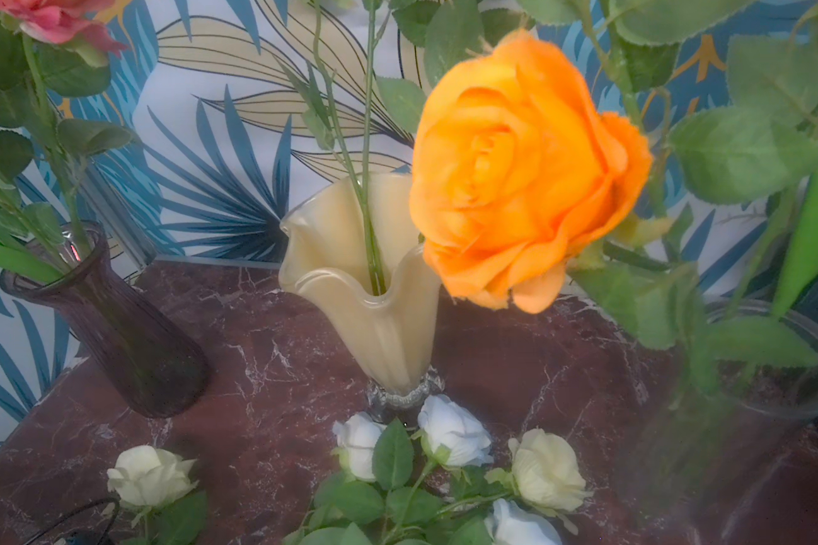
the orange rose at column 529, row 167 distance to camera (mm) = 105
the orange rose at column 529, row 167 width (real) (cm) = 6
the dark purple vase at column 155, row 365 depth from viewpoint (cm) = 49
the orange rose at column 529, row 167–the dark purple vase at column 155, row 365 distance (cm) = 50
